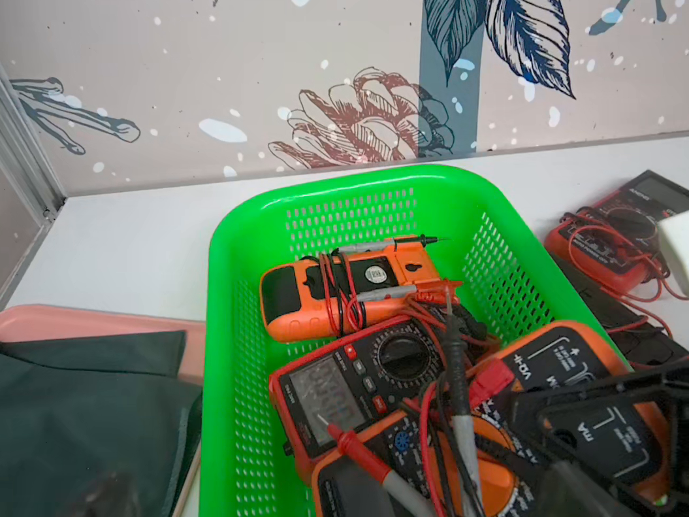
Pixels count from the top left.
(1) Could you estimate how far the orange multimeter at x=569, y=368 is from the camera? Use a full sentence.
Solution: The estimated depth of the orange multimeter at x=569, y=368 from the camera is 209mm.
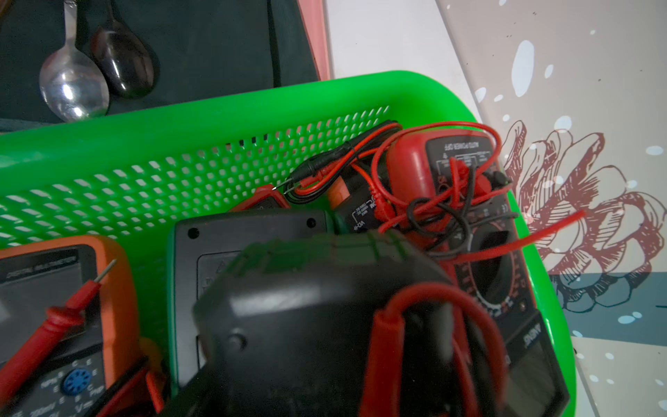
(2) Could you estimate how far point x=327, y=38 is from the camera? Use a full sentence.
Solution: The estimated depth of point x=327, y=38 from the camera is 272mm.
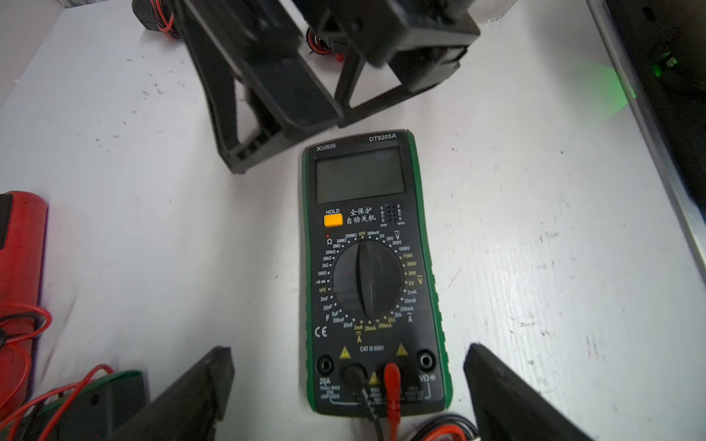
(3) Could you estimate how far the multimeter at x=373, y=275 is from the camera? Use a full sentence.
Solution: The estimated depth of the multimeter at x=373, y=275 from the camera is 150mm.
